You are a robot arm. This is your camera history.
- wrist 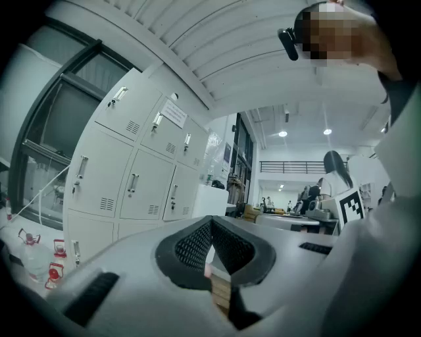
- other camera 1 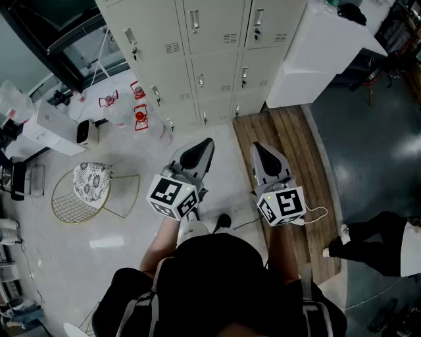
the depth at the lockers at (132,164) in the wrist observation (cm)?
Approx. 48.6 cm.
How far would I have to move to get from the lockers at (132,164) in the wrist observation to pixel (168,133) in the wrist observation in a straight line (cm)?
Approx. 32.6 cm.
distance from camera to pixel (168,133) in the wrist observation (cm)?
Approx. 67.0 cm.
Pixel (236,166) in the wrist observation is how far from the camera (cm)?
Approx. 371.6 cm.
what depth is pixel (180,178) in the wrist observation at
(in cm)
Approx. 77.6 cm.
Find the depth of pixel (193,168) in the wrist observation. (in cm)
Approx. 88.5 cm.
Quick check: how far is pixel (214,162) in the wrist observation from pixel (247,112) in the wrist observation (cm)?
Approx. 404.7 cm.
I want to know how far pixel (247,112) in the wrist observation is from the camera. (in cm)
Approx. 401.3 cm.
